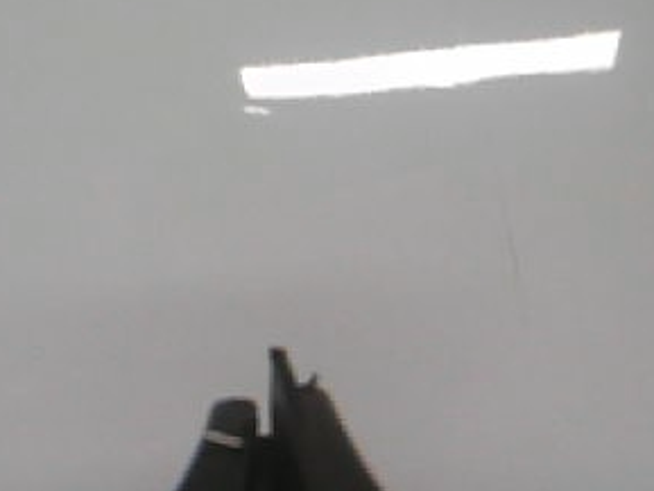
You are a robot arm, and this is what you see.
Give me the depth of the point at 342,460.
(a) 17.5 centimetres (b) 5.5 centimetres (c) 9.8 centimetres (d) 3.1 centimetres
(c)

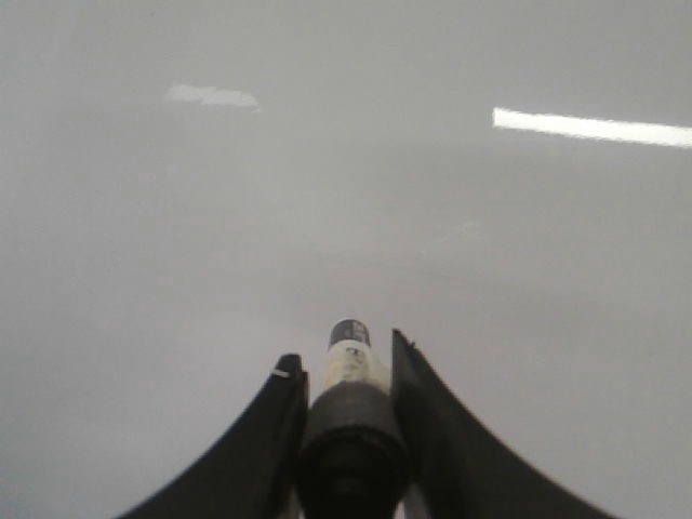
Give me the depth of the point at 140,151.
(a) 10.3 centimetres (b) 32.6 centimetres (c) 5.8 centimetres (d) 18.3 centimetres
(b)

